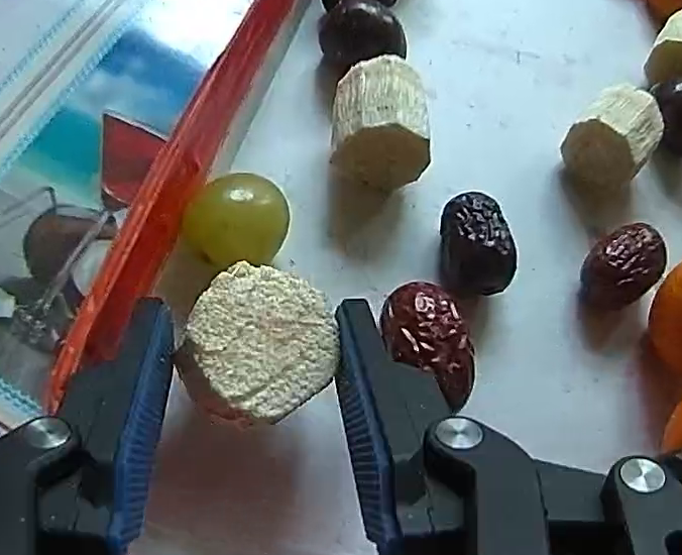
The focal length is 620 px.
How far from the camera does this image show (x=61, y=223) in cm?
14.8

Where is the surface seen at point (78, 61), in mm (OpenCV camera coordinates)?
(-79, -64, 168)

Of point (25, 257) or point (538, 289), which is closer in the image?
point (25, 257)

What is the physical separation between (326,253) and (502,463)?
8.9 centimetres

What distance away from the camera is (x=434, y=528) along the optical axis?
0.073m

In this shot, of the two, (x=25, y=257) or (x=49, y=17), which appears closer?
(x=25, y=257)

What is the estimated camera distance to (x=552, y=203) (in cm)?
18.2

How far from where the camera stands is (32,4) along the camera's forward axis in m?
0.173

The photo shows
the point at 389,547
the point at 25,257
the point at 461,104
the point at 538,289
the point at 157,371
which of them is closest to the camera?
the point at 389,547

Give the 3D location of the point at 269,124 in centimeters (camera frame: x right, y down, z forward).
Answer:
(-2.0, -4.3, 17.0)

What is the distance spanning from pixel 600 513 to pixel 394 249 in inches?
3.93

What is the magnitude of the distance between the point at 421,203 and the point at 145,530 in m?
0.110

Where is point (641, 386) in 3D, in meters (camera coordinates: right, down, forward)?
(0.087, 0.035, 0.165)

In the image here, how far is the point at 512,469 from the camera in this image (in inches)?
3.08

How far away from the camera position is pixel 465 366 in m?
0.139

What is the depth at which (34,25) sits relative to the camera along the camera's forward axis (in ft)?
0.557

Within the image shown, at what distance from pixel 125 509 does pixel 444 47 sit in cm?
17.6

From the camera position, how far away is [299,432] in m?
0.140

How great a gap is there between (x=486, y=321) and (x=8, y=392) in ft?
0.391

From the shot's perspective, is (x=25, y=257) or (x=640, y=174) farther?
(x=640, y=174)

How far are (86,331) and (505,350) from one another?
103 mm

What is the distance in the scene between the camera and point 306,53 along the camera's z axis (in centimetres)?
18.3

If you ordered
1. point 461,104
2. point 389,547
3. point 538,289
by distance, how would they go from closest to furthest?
point 389,547 → point 538,289 → point 461,104
